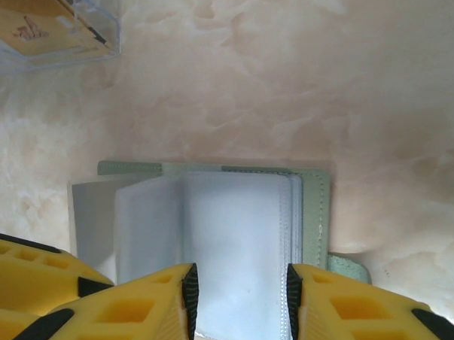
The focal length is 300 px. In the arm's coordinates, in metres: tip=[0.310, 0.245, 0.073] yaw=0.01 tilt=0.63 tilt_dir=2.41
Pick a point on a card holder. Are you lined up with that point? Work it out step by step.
Card holder: at (315, 208)
Spot straight below the gripper: (296, 235)
Error right in the picture ≈ 0.009 m
Error up in the picture ≈ 0.014 m
Picture right, in the arm's axes = (cos(yaw), sin(yaw)) = (cos(0.01), sin(0.01)) = (1.000, 0.010)
Picture up, in the arm's axes = (-sin(yaw), cos(yaw)) = (-0.010, 1.000)
Move = error right × picture right + error up × picture up = 0.009 × (1.000, 0.010) + 0.014 × (-0.010, 1.000) = (0.009, 0.014) m
Goal = tip + move = (0.310, 0.245) + (0.009, 0.014) = (0.319, 0.259) m
Length of the move = √(0.009² + 0.014²) = 0.017 m
Lined up (within 0.02 m)? 0.017 < 0.02, so yes
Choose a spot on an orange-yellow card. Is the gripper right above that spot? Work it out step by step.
Orange-yellow card: at (37, 16)
Spot straight below the gripper: (296, 235)
Error right in the picture ≈ -0.153 m
Error up in the picture ≈ 0.125 m
Picture right, in the arm's axes = (cos(yaw), sin(yaw)) = (cos(0.01), sin(0.01)) = (1.000, 0.010)
Picture up, in the arm's axes = (-sin(yaw), cos(yaw)) = (-0.010, 1.000)
Move = error right × picture right + error up × picture up = -0.153 × (1.000, 0.010) + 0.125 × (-0.010, 1.000) = (-0.154, 0.123) m
Goal = tip + move = (0.310, 0.245) + (-0.154, 0.123) = (0.156, 0.368) m
Length of the move = √((-0.154)² + 0.123²) = 0.197 m
Lined up (within 0.02 m)? 0.197 ≥ 0.02, so no
